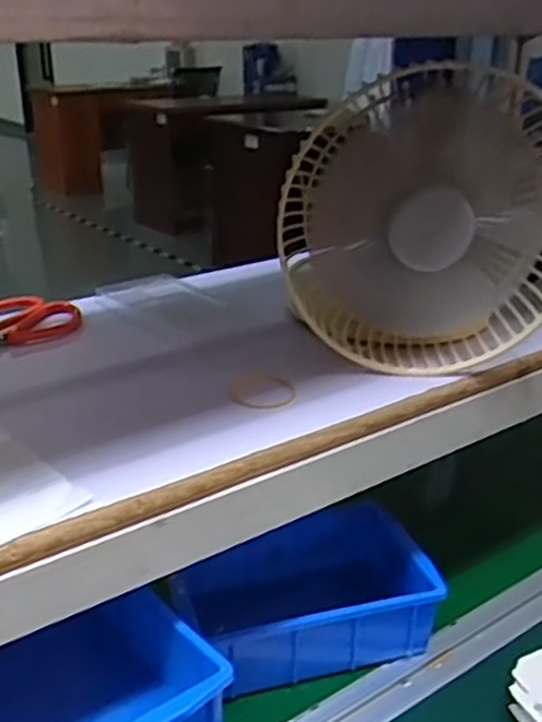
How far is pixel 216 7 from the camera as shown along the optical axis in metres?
0.344

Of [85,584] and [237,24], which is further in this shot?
[85,584]

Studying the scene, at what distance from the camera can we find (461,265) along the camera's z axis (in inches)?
22.11

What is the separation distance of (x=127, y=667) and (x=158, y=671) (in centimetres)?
2.3

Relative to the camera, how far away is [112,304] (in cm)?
65.1

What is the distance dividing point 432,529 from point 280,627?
64.7 centimetres

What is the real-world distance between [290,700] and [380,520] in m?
0.169

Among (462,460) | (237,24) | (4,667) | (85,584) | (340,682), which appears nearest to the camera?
(237,24)

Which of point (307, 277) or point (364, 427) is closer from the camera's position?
point (364, 427)

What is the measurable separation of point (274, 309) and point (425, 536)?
2.207ft

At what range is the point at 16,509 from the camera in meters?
0.389

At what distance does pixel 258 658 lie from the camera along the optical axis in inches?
22.49

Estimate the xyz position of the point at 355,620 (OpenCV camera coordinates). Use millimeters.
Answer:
(62, 191, 579)

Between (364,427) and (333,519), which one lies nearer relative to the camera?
(364,427)

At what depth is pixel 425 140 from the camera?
53.3 cm

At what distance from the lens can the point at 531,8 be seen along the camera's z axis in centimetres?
47.1

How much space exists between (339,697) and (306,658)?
0.122 ft

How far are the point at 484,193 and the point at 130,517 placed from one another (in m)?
0.337

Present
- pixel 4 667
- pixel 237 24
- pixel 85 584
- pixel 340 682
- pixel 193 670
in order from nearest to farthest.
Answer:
1. pixel 237 24
2. pixel 85 584
3. pixel 193 670
4. pixel 4 667
5. pixel 340 682

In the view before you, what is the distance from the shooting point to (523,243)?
1.824 feet

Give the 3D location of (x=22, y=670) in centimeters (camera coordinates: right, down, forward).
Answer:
(-16.5, 20.5, 51.6)

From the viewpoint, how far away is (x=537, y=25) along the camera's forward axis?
1.626 feet

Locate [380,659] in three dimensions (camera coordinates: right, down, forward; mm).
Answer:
(84, 228, 601)
